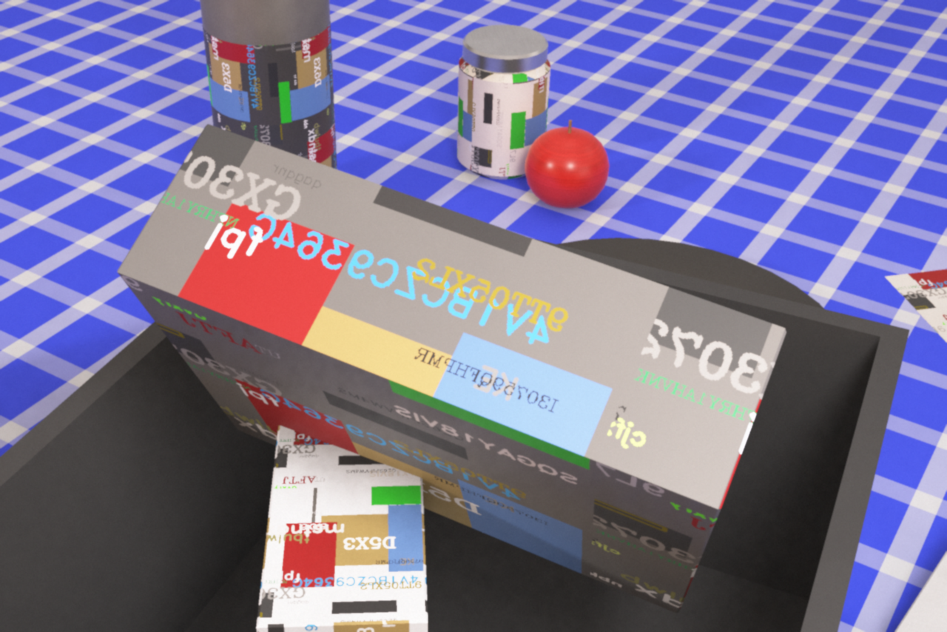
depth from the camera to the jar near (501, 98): 37 inches
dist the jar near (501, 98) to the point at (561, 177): 3 inches
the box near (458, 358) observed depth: 15 inches
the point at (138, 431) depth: 20 inches
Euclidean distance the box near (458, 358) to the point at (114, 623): 10 inches
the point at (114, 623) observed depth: 21 inches
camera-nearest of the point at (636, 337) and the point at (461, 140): the point at (636, 337)
